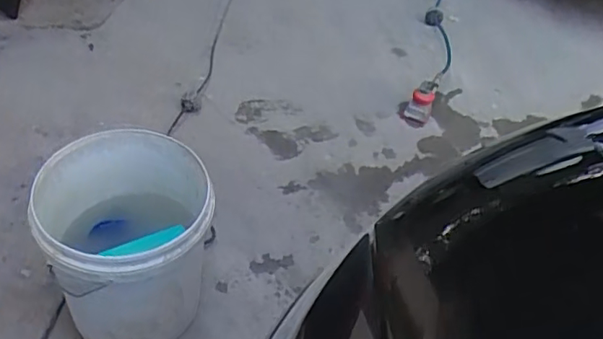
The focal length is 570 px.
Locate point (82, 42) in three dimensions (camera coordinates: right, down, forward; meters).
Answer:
(-0.785, -0.457, 2.029)

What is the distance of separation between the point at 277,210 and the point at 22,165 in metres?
0.695

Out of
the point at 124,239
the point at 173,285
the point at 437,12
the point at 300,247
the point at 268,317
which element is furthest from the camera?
the point at 437,12

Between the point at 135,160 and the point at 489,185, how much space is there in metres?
0.724

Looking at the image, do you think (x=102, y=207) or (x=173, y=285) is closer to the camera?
(x=173, y=285)

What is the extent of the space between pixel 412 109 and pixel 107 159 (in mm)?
1106

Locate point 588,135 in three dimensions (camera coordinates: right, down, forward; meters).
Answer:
(0.351, -0.041, 0.717)

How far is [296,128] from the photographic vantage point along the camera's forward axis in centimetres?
182.2

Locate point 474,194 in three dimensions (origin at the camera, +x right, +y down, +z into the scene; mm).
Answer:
(203, 29, 682)

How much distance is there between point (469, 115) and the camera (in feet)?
7.022

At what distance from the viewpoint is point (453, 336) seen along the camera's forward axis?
0.870 meters

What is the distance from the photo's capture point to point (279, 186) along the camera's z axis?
1.630 metres

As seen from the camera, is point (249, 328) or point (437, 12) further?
point (437, 12)

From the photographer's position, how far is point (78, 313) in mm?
1089

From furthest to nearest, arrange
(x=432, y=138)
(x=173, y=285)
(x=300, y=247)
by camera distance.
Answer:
(x=432, y=138), (x=300, y=247), (x=173, y=285)

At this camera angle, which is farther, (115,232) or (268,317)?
(268,317)

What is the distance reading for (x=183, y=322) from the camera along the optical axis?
4.117 feet

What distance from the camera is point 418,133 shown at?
6.275 ft

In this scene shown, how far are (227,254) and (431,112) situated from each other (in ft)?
2.655

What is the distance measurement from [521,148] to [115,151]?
2.593 feet

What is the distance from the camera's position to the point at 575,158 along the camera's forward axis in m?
0.713

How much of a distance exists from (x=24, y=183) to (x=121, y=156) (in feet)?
1.578

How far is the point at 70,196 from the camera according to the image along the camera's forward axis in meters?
1.198
